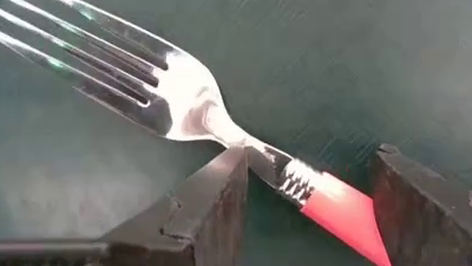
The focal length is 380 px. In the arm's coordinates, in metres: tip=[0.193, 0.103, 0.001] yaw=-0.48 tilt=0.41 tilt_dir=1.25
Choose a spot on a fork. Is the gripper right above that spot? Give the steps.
Fork: pixel (188, 109)
Spot straight below the gripper: (308, 160)
Error right in the picture: about -0.038 m
Error up in the picture: about 0.015 m
Picture right, in the arm's axes = (cos(yaw), sin(yaw)) = (cos(-0.48), sin(-0.48)) = (0.887, -0.462)
Picture up, in the arm's axes = (-sin(yaw), cos(yaw)) = (0.462, 0.887)
Move = error right * picture right + error up * picture up = -0.038 * (0.887, -0.462) + 0.015 * (0.462, 0.887) = (-0.027, 0.031) m
Goal = tip + move = (0.193, 0.103) + (-0.027, 0.031) = (0.166, 0.134) m
Distance to move = sqrt((-0.027)^2 + 0.031^2) = 0.041 m
Lined up (within 0.02 m)? 0.041 >= 0.02, so no
